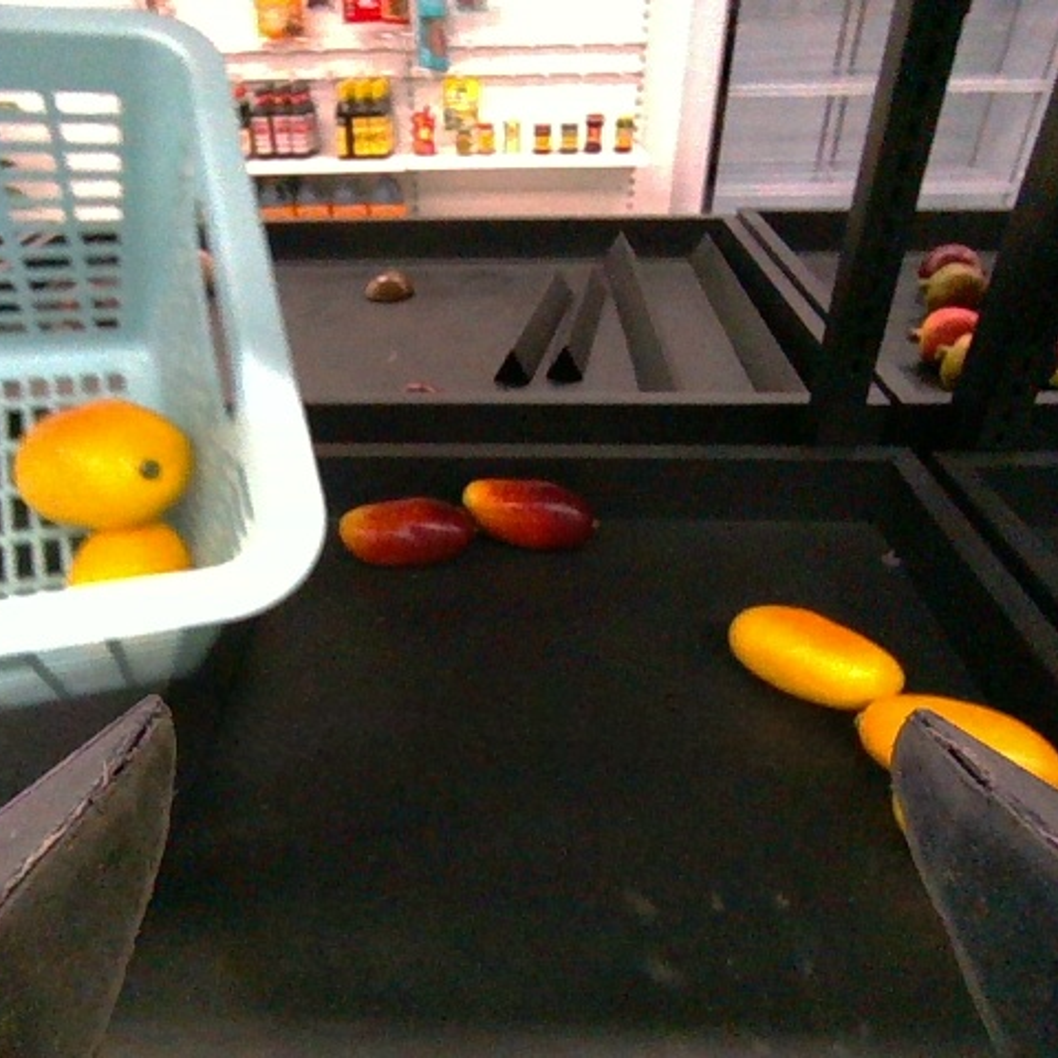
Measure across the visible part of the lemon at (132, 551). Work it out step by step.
Real size ≈ 5.2 cm
Edges: (73, 561), (184, 544)
Apparent size = √((184 - 73)² + (561 - 544)²) = 112 px
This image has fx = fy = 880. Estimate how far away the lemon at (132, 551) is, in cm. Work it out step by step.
Distance from the camera = focal length × real size / apparent size = 880 × 5.2 / 112 = 40.9 cm
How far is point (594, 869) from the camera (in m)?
0.545
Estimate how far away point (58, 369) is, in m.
0.481
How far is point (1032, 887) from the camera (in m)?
0.078
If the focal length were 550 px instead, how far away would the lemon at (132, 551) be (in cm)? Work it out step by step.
Distance from the camera = focal length × real size / apparent size = 550 × 5.2 / 112 = 25.5 cm
